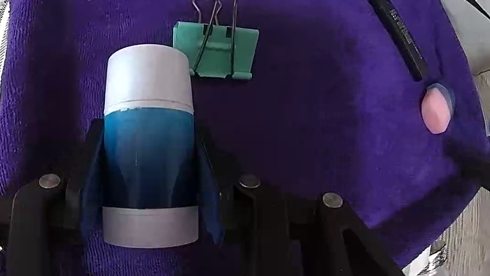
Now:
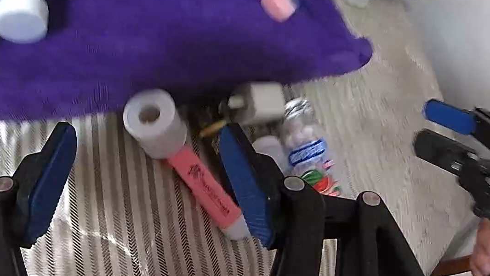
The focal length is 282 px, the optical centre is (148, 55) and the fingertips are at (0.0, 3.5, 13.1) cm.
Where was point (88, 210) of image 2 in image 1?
out of view
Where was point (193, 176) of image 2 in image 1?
out of view
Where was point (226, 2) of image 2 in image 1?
[388, 118]
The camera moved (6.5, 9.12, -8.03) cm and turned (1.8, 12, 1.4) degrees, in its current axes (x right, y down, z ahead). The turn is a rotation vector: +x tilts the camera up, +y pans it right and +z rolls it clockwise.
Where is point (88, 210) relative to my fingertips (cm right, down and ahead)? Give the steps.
In image 1: out of view, so can't triangulate
Depth by eye ~ 14.4 cm
Right of the camera ~ -3.5 cm
Down from the camera ~ 9.0 cm
From the fingertips = (right, down, depth) - fingertips = (-3.5, 9.0, 14.4) - (0.0, 3.5, 13.1) = (-3.5, 5.5, 1.3) cm
Between the fingers? no
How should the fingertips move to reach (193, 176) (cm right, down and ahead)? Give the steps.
In image 1: out of view, so can't triangulate
Depth by eye ~ 15.7 cm
Right of the camera ~ 2.7 cm
Down from the camera ~ 7.3 cm
From the fingertips = (right, down, depth) - fingertips = (2.7, 7.3, 15.7) - (0.0, 3.5, 13.1) = (2.7, 3.8, 2.6) cm
Between the fingers? no
